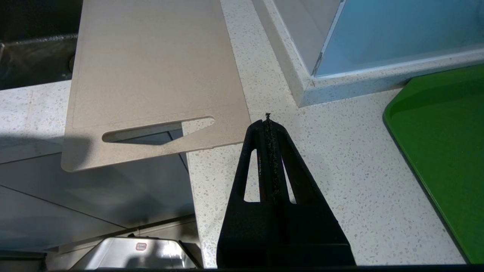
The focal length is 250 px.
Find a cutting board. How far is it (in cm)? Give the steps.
Location: (151, 67)
Opposite edges: (71, 87), (235, 59)
Size in pixels = sqrt((235 - 71)**2 + (87 - 59)**2) = 166 px
Actual size ~ 25.9 cm
Distance from the camera = focal length * actual size / size in pixels = 250 * 25.9 / 166 = 39.0 cm
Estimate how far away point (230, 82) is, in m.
0.386
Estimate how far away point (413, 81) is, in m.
0.368
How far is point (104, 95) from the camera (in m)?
0.371
